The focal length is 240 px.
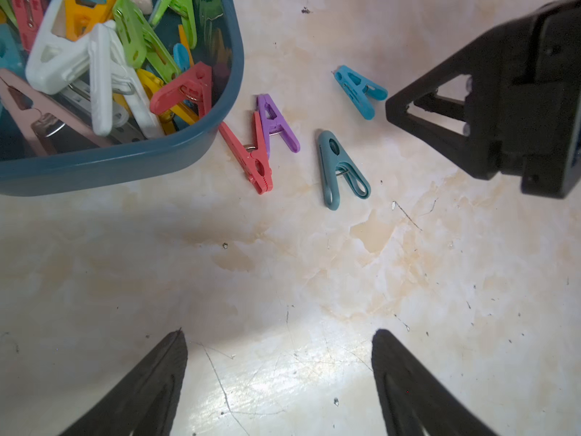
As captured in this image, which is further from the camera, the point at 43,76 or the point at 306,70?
the point at 306,70

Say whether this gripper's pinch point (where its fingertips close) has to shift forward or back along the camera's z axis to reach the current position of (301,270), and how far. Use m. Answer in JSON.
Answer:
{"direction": "forward", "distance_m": 0.082}

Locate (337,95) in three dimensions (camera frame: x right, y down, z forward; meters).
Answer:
(0.040, -0.100, 0.213)

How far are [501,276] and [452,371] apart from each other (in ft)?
0.328

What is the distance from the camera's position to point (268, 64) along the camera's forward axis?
0.638ft

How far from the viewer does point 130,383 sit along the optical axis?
0.218 ft

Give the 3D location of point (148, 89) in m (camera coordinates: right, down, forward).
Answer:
(-0.086, -0.073, 0.139)

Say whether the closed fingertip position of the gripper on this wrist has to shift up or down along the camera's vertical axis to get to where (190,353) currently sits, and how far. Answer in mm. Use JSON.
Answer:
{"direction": "down", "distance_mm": 29}

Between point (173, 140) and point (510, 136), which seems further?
point (510, 136)

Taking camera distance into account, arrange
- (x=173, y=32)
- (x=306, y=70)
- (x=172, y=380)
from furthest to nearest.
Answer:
(x=306, y=70) > (x=173, y=32) > (x=172, y=380)

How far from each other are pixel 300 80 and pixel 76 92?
154 mm

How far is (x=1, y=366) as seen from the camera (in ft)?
0.381

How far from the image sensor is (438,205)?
0.762 ft

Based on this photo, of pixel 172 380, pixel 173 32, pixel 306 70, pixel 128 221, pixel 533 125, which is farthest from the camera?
pixel 306 70

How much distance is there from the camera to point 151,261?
0.146 m

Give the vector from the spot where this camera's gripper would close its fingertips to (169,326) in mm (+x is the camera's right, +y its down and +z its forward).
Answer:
(-67, 13, 48)

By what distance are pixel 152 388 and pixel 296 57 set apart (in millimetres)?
225

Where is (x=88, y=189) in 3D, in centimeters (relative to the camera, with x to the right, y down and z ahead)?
(-12.4, -1.7, 14.0)

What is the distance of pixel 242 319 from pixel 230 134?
0.117 m

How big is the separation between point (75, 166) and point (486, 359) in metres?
0.311

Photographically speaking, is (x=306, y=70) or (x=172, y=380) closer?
(x=172, y=380)

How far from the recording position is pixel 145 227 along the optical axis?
14.8 centimetres

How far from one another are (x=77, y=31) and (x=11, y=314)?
0.151m

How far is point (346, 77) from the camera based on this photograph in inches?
8.30

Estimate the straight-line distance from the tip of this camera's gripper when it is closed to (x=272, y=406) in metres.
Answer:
0.089

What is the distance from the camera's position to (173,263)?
15.0 centimetres

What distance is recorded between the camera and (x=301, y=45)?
20.8 centimetres
